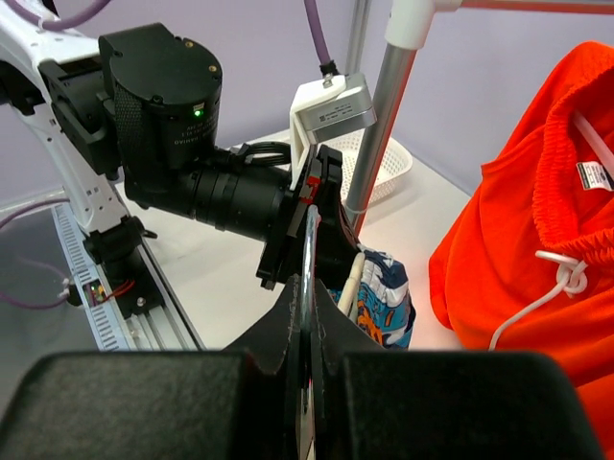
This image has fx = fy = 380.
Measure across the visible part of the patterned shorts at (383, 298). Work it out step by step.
True size ≈ 4.5 cm
Opposite edges: (358, 295), (412, 302)
Size in pixels = sqrt((412 - 358)^2 + (302 - 295)^2) = 54 px
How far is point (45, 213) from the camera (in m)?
0.776
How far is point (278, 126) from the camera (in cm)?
109.2
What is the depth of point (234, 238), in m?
0.773
